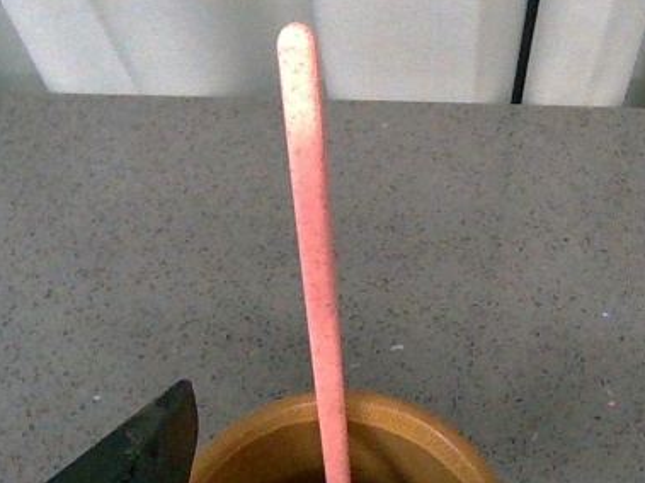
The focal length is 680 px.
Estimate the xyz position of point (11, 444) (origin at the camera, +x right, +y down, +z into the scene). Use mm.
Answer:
(-134, 88, 309)

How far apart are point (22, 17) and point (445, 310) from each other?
31.0cm

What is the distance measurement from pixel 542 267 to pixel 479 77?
0.13m

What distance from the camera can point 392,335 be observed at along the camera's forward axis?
1.049ft

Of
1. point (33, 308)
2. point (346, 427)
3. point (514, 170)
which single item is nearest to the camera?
point (346, 427)

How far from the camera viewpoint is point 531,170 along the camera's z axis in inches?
14.76

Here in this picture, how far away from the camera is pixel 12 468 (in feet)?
0.99

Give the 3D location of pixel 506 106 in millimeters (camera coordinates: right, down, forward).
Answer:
(113, -84, 409)

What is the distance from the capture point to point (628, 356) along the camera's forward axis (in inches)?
11.79

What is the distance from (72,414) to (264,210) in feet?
0.45

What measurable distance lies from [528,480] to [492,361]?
0.184 feet

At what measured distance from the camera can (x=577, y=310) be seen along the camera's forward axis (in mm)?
317

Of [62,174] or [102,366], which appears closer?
[102,366]

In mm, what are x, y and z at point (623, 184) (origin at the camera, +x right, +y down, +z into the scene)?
(168, -32, 362)

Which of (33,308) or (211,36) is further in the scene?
(211,36)

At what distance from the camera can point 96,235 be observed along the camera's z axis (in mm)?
378

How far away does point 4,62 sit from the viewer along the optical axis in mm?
494

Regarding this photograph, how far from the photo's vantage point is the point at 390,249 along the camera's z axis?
0.35m

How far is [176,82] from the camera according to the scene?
0.44m

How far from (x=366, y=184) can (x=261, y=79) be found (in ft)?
0.40

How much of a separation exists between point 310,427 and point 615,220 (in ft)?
0.82

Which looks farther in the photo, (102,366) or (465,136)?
(465,136)

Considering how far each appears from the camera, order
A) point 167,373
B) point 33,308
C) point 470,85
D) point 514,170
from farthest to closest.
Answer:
1. point 470,85
2. point 514,170
3. point 33,308
4. point 167,373
